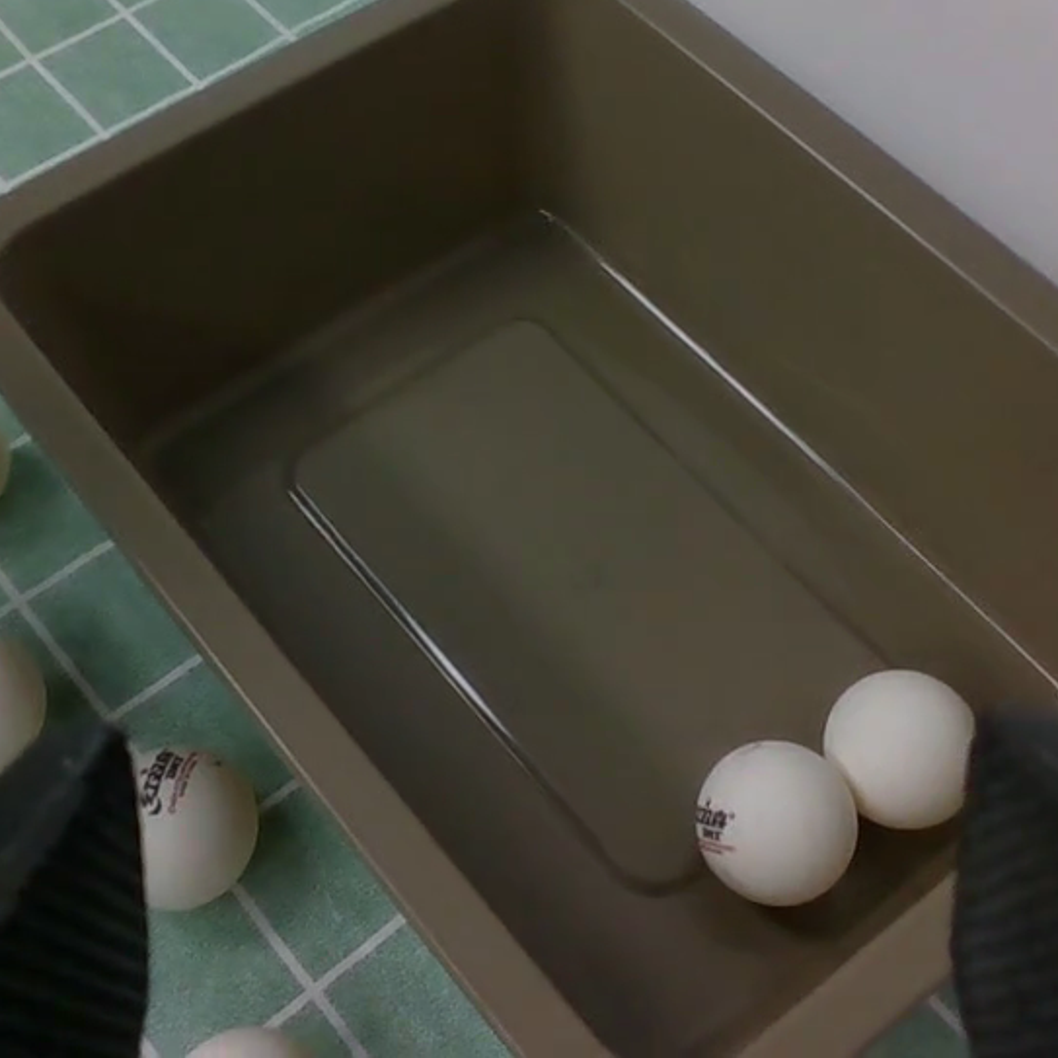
The estimated width of the round white table tennis ball at pixel (776, 821) is 4.0 centimetres.
The camera depth at the round white table tennis ball at pixel (776, 821) is 43.1 centimetres.
